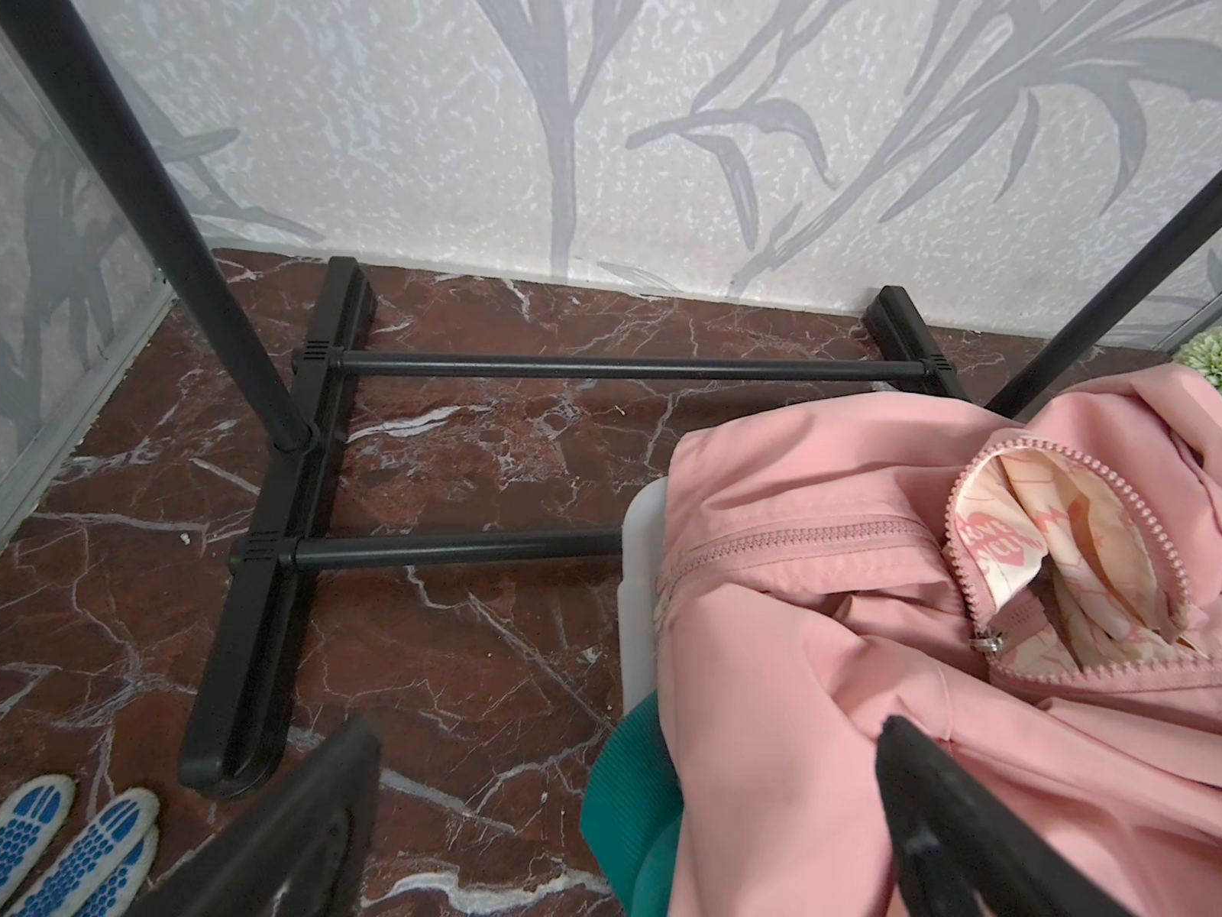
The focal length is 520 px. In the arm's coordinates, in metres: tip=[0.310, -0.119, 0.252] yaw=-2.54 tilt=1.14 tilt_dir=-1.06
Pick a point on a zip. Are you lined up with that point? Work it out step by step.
Zip: at (990, 641)
Where the gripper would land, going straight down: (554, 837)
Gap right in the picture ~ 0.159 m
Gap up in the picture ~ 0.052 m
Picture right, in the arm's axes = (cos(yaw), sin(yaw)) = (cos(-2.54), sin(-2.54)) = (-0.824, -0.566)
Picture up, in the arm's axes = (-sin(yaw), cos(yaw)) = (0.566, -0.824)
Move = gap right * picture right + gap up * picture up = 0.159 * (-0.824, -0.566) + 0.052 * (0.566, -0.824) = (-0.102, -0.133) m
Goal = tip + move = (0.310, -0.119) + (-0.102, -0.133) = (0.208, -0.252) m
Distance to move = sqrt((-0.102)**2 + (-0.133)**2) = 0.168 m
Lined up (within 0.02 m)? 0.168 >= 0.02, so no
